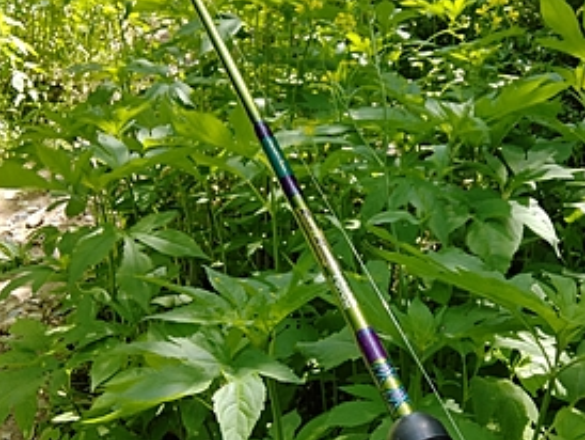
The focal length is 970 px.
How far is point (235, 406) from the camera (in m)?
0.628
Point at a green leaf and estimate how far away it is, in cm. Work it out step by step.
Position in the image: (150, 387)
Opposite edges: (95, 402), (210, 372)
Size in the image = sqrt((210 - 95)^2 + (402 - 372)^2) = 119 px
True size: about 8.0 cm
Distance = focal length * true size / size in the image = 970 * 8.0 / 119 = 65.2 cm
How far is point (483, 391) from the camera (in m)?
0.759
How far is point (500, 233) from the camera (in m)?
0.913
